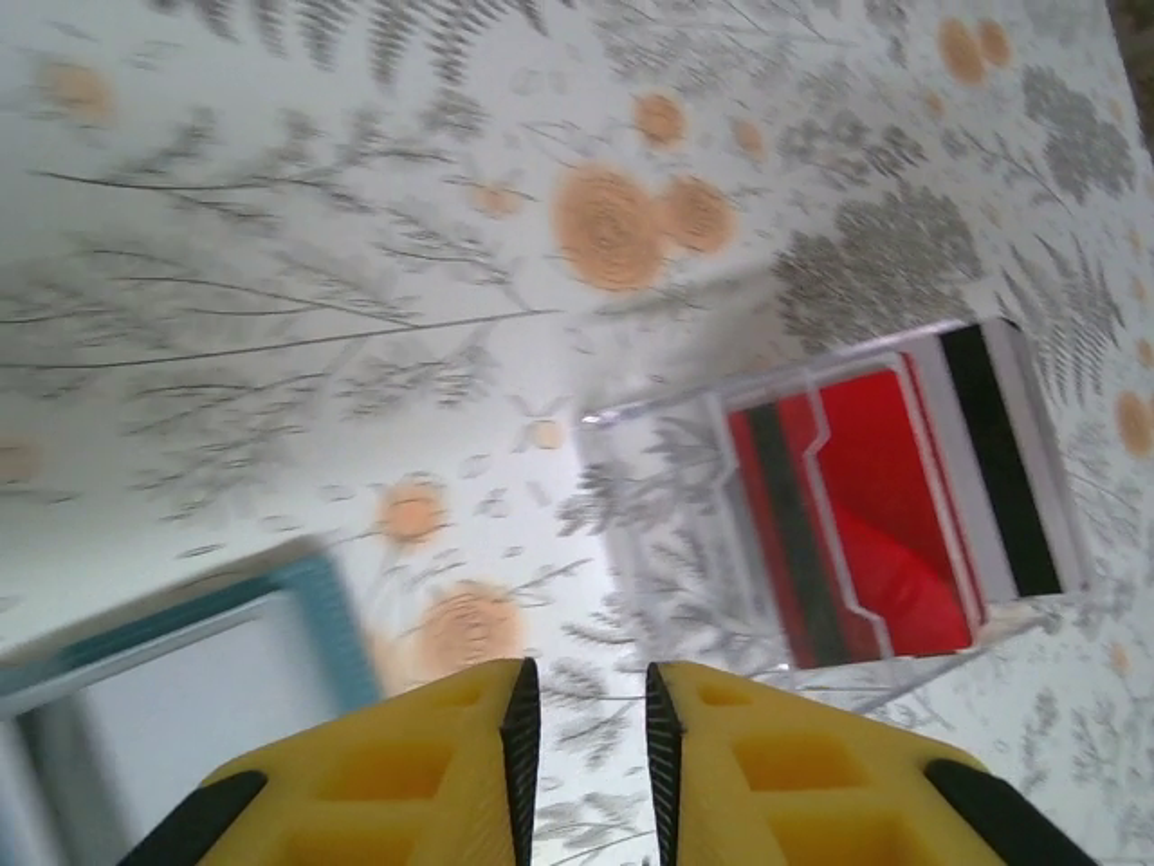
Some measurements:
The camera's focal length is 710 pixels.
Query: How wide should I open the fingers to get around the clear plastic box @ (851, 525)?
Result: It's about 14.1 cm across.
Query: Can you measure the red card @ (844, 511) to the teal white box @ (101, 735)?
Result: I get 19.8 cm.
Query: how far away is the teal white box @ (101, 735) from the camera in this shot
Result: About 14.4 cm.
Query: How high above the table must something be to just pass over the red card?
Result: It reaches 6.2 cm.
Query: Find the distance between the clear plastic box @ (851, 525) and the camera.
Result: That's 21.5 cm.
